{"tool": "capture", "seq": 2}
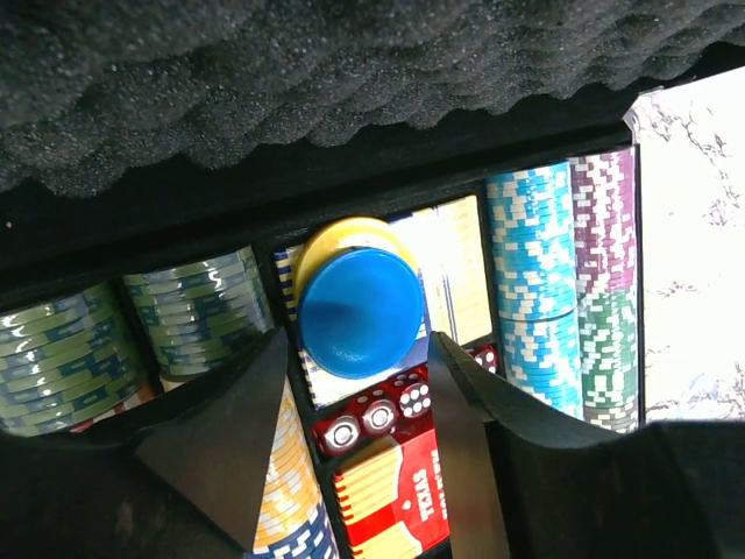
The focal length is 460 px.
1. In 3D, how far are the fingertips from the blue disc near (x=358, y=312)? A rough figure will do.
2 cm.
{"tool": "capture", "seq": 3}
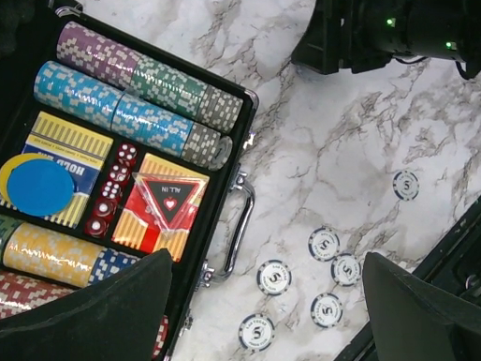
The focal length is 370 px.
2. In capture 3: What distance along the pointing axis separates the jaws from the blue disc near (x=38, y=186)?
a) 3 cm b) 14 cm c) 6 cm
b
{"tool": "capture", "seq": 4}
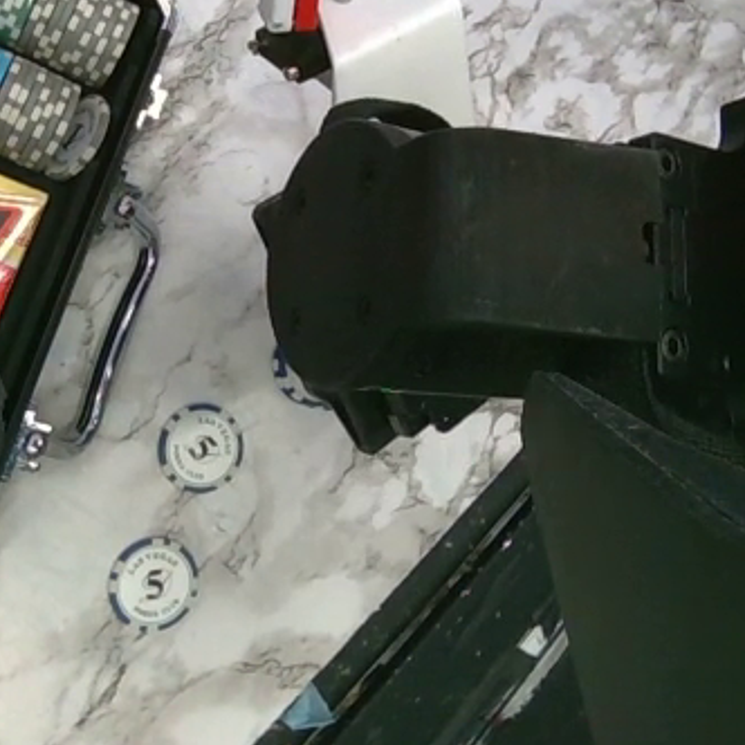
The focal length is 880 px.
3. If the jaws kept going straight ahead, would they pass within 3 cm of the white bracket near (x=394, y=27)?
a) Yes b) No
b
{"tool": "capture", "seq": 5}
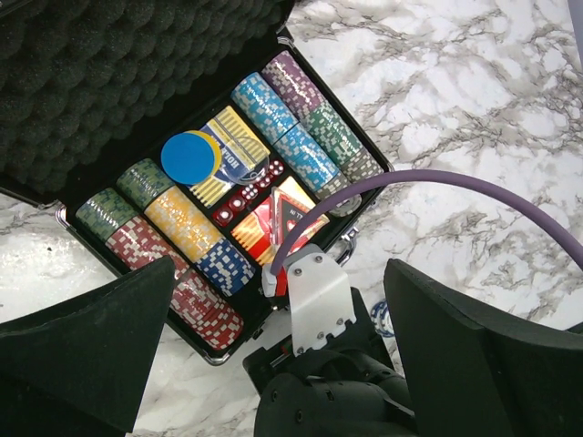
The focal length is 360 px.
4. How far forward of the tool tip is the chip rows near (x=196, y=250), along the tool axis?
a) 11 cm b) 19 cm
a
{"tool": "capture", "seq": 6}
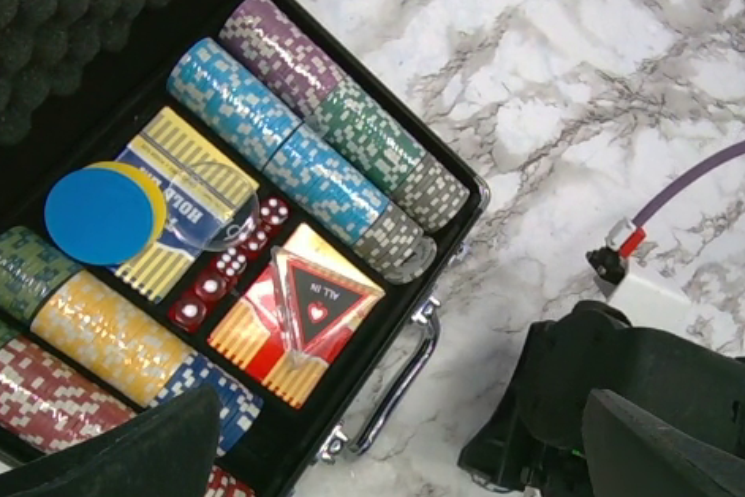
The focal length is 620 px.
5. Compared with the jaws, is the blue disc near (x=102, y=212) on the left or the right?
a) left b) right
a
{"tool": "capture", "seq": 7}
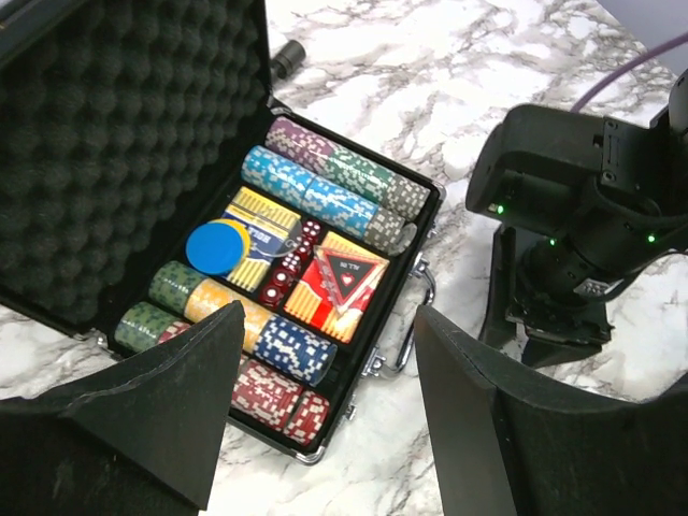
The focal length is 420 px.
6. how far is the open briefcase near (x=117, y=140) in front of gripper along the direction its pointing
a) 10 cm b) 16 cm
b
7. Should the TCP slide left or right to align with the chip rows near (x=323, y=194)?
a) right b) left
b
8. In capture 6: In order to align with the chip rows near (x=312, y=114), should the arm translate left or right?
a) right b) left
b
